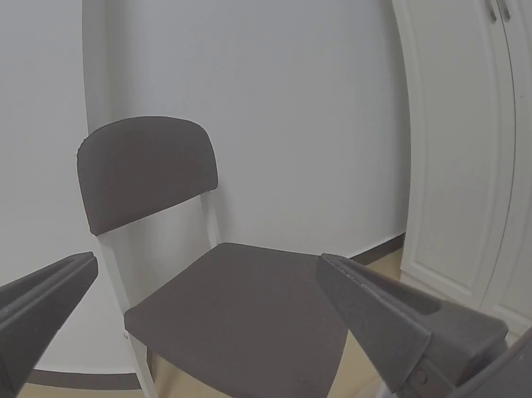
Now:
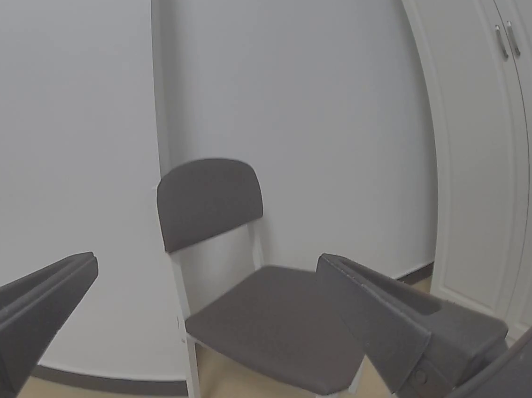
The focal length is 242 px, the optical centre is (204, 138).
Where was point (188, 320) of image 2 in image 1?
[127, 314]
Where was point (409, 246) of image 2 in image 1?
[377, 220]
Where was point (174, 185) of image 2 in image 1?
[104, 150]
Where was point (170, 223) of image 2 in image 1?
[95, 198]
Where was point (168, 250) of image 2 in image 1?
[95, 231]
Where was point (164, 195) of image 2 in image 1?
[86, 162]
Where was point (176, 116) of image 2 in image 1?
[119, 73]
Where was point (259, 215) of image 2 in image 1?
[213, 186]
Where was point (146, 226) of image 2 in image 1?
[76, 201]
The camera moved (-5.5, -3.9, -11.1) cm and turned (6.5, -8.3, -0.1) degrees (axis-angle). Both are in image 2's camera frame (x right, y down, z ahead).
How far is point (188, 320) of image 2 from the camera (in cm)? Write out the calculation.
In image 1: (127, 314)
Lens distortion: too large to triangulate
Estimated depth ~ 47.8 cm
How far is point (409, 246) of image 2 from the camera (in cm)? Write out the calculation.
In image 1: (377, 220)
Lens distortion: too large to triangulate
Estimated depth ~ 91.4 cm
